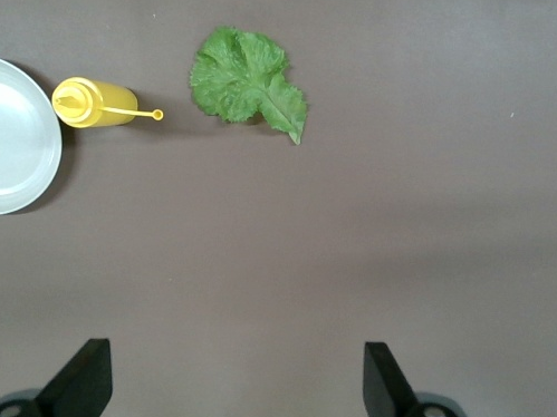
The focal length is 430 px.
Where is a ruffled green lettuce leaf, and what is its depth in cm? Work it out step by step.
Pixel: (246, 83)
Edges: (194, 62), (305, 97)
Size in the image = √((305 − 194)² + (97 − 62)²) = 116 px
Real size ≈ 14.5 cm
Depth = focal length × real size ÷ size in the image = 430 × 14.5 ÷ 116 = 53.8 cm
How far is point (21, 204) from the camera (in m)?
0.55
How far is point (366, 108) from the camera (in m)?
0.56
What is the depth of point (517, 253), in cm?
60.9
